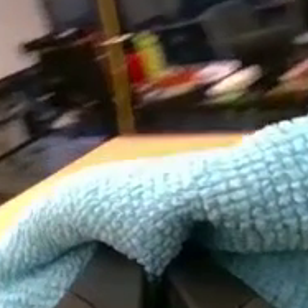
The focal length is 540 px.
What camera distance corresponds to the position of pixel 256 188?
0.09m

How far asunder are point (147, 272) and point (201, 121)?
7.164 feet

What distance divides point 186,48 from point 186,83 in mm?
1365

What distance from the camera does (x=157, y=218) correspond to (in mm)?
86

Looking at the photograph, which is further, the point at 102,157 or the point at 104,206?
the point at 102,157

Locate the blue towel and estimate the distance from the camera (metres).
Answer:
[191,244], 0.094 metres

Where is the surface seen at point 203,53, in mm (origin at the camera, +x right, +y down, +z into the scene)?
(329, -694, 3765)

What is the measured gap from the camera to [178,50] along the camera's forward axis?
3.86m

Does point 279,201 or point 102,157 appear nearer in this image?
point 279,201

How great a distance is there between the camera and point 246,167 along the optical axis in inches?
3.46

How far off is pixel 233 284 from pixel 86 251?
2.9cm

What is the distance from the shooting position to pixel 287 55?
2.31 metres

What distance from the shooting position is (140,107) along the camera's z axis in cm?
242.7

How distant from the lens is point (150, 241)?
0.09m

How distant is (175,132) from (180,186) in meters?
2.28

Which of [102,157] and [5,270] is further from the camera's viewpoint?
[102,157]

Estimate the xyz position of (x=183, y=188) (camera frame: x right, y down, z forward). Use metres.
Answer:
(0.004, 0.006, 0.087)

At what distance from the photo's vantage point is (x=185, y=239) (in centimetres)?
9.1
